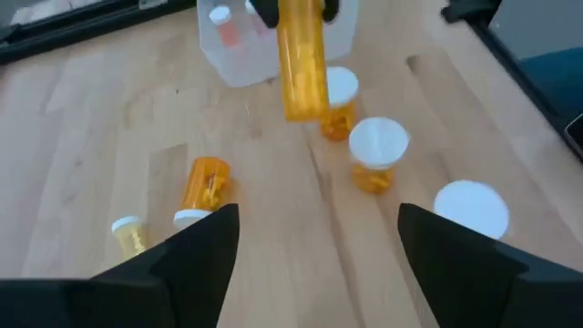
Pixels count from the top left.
In this gripper camera view, is the big white cap at (379, 137) narrow enough to fit between fingers that open to 20mm? No.
Relative to the photo, should the big white cap at (379, 137) be pushed down or up so it arrives at the slim bottle at (301, 32)? Up.
Right or left: which way would the big white cap at (379, 137) need to move to be horizontally centred in the frame? Left.
